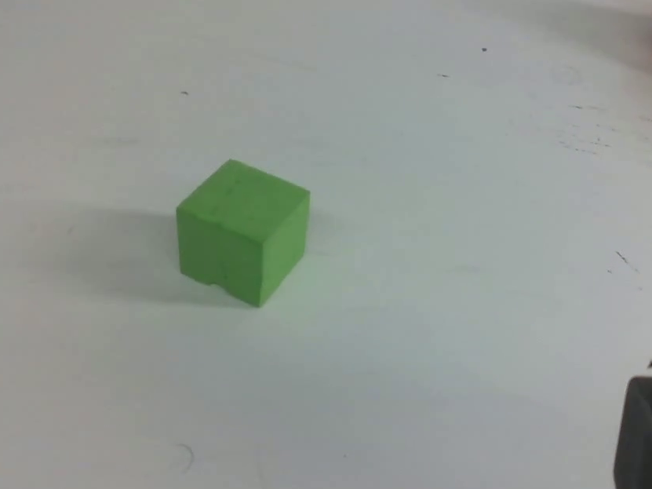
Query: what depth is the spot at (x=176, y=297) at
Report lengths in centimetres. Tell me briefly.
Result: 27.1 cm from the camera.
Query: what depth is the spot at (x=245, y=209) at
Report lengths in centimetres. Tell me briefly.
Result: 25.6 cm from the camera.
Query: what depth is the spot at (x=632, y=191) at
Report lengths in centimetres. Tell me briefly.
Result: 35.1 cm from the camera.
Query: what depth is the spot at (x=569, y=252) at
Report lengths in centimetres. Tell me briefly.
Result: 31.2 cm from the camera.
